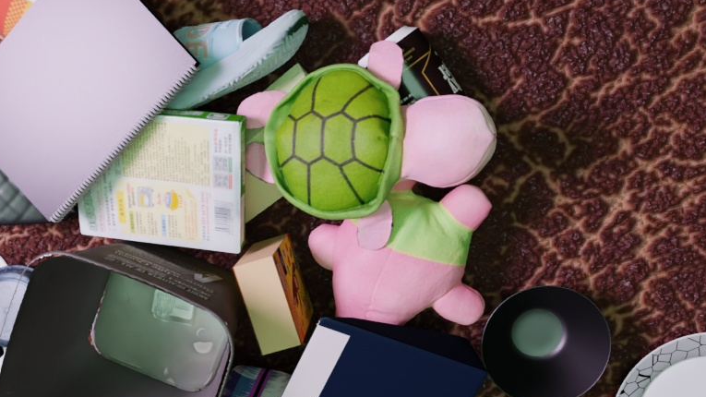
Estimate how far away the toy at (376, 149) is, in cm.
76.1
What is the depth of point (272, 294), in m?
0.825
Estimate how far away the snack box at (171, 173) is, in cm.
81.1
